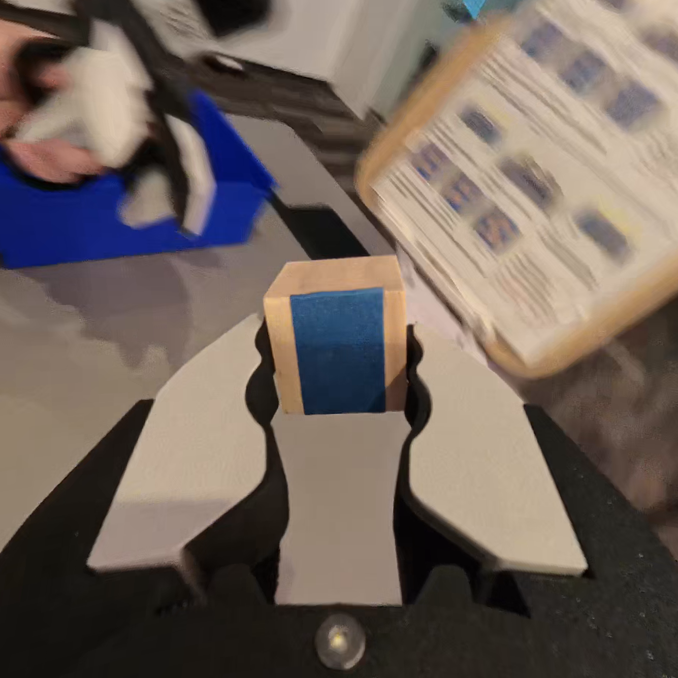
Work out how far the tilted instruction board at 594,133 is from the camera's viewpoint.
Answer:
382 mm
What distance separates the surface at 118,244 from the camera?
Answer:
451 mm
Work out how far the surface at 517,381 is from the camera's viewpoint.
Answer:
1855 mm
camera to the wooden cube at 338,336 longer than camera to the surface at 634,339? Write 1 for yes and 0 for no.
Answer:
0
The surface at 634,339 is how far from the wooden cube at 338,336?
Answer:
3239 mm
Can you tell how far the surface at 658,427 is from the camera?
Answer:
2096 mm
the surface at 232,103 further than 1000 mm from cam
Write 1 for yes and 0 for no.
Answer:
1
